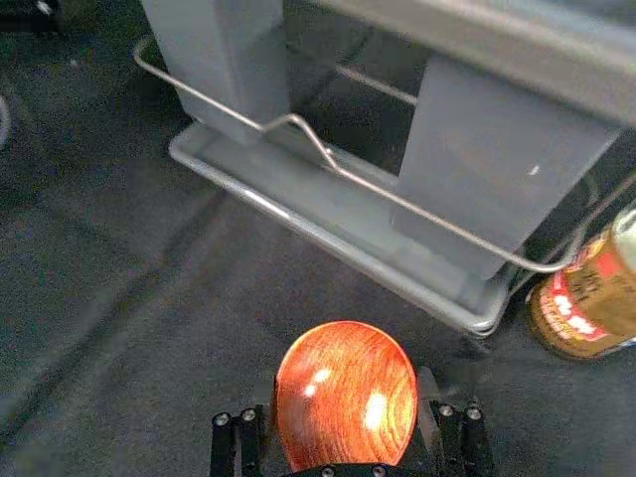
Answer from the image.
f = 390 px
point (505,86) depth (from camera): 4 in
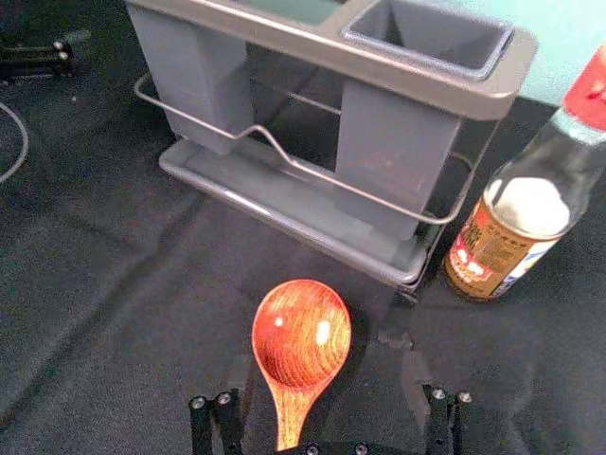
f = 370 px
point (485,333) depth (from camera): 10 in
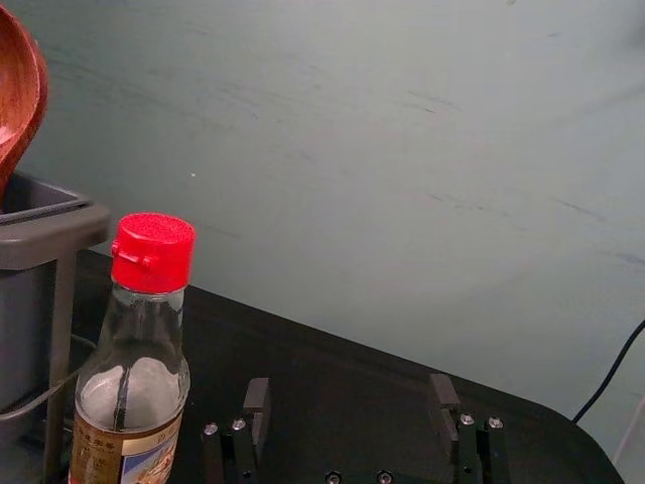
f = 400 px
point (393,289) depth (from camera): 29 in
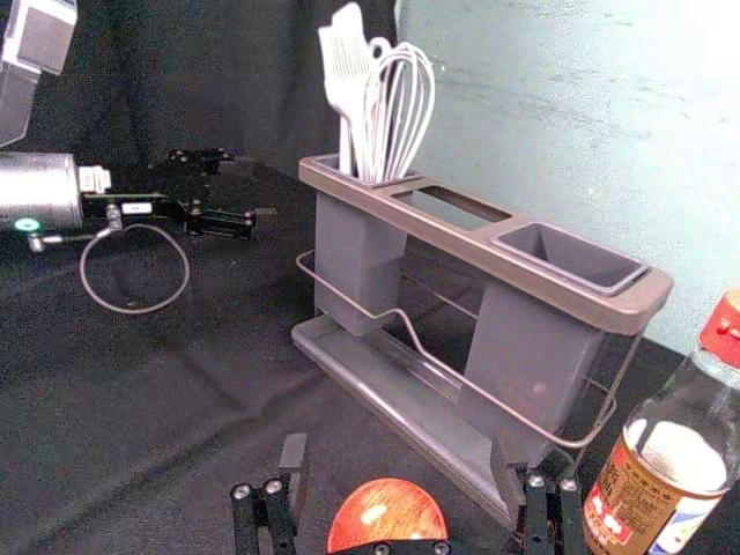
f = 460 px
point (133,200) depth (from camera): 14 in
